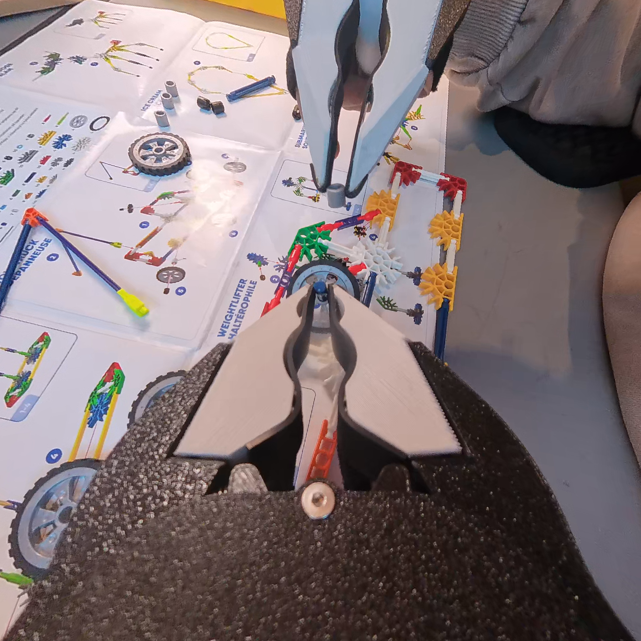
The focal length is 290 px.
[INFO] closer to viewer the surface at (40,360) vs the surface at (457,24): the surface at (457,24)
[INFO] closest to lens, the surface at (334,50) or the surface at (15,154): the surface at (334,50)
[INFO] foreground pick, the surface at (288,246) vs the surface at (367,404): the surface at (367,404)
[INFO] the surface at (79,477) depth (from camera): 14 centimetres
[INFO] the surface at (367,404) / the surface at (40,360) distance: 19 centimetres
